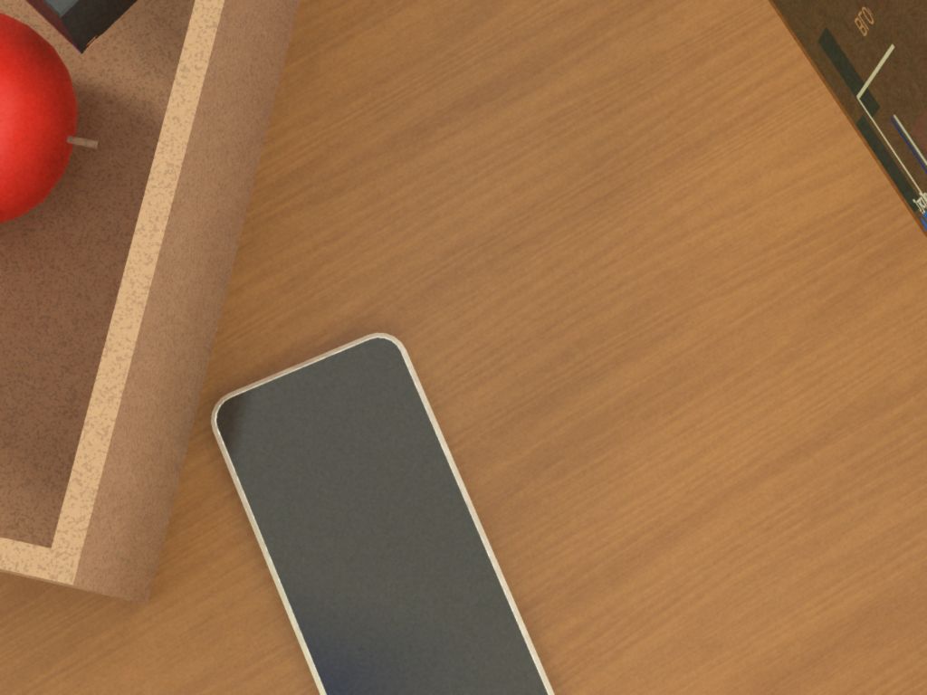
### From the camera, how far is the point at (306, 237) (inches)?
24.6

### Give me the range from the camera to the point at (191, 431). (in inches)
24.1

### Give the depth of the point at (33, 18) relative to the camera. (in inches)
25.1

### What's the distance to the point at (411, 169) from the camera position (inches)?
24.8

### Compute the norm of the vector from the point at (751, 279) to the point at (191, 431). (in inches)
7.9

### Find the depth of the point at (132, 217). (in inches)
24.5

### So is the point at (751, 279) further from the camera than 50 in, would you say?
No

